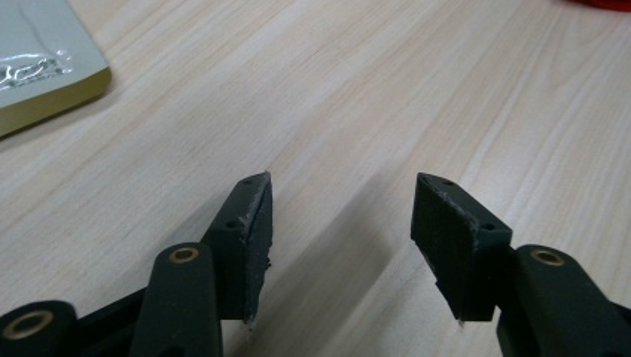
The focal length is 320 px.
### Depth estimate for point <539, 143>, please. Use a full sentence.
The depth of point <539, 143> is 146 millimeters.

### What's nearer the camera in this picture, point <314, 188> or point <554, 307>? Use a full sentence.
Comparing point <314, 188> with point <554, 307>, the nearer to the camera is point <554, 307>.

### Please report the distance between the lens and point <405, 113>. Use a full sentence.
The camera is separated from point <405, 113> by 139 millimeters.

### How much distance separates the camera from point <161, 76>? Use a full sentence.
In this image, the depth of point <161, 76> is roughly 125 millimeters.

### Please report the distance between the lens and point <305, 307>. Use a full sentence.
From the lens, point <305, 307> is about 108 millimeters away.

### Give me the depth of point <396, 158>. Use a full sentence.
The estimated depth of point <396, 158> from the camera is 131 millimeters.

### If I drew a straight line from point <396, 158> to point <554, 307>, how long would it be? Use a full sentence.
The distance separating point <396, 158> and point <554, 307> is roughly 84 millimeters.

